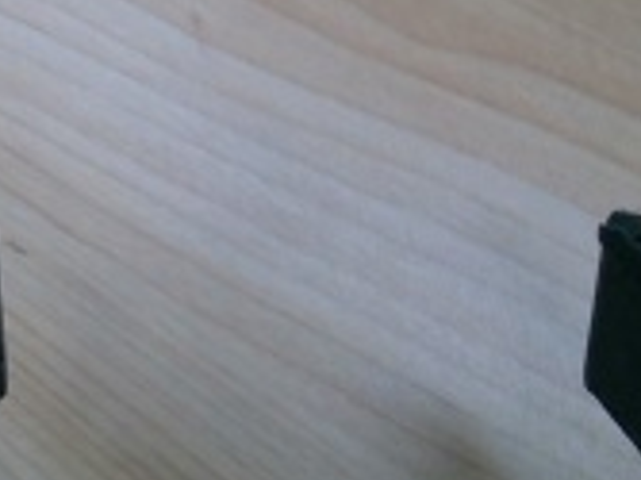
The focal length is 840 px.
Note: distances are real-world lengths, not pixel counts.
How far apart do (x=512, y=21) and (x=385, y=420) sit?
80 mm

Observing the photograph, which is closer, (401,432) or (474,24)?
(401,432)

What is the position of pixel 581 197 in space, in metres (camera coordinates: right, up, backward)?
(0.043, 0.007, -0.146)

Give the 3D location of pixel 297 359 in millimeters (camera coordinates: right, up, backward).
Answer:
(-4, -18, -130)

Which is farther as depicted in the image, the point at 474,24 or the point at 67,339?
the point at 474,24

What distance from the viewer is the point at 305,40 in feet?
0.51

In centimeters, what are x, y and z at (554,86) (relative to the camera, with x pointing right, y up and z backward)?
(4.2, 2.8, -15.5)

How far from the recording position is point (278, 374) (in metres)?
0.13

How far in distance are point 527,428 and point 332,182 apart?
0.162 feet

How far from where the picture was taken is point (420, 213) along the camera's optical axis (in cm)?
14.2

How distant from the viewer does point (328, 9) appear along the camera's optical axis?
159mm

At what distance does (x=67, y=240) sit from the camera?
0.14 metres

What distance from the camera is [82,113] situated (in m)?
0.14

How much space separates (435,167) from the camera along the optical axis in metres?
0.15

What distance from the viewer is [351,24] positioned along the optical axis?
157 mm

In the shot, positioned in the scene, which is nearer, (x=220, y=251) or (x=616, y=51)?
(x=220, y=251)

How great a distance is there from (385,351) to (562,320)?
0.094 ft

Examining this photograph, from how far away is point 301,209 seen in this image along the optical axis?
14.1 centimetres

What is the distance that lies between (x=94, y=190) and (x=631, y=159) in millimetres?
93
